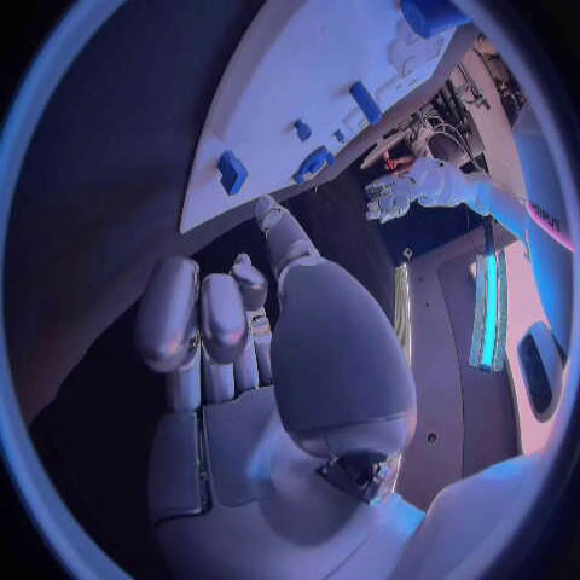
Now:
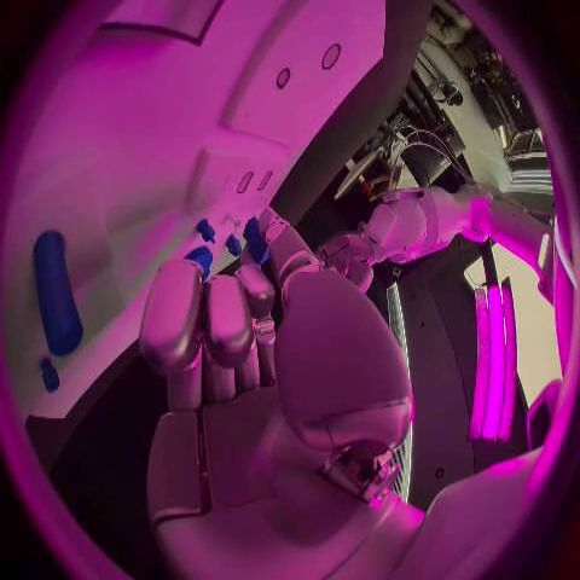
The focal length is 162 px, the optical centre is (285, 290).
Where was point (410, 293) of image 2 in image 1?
[418, 274]
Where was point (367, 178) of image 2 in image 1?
[392, 157]
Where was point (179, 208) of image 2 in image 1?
[347, 115]
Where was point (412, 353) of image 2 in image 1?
[415, 330]
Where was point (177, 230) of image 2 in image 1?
[337, 125]
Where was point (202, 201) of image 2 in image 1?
[353, 118]
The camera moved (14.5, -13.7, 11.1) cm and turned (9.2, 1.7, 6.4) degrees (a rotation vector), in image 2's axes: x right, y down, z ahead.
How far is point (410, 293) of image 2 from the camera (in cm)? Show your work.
In image 1: (418, 274)
Lens distortion: too large to triangulate
Estimated depth ≈ 222.1 cm
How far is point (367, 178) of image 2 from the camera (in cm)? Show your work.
In image 1: (392, 157)
Lens distortion: too large to triangulate
Estimated depth ≈ 165.0 cm
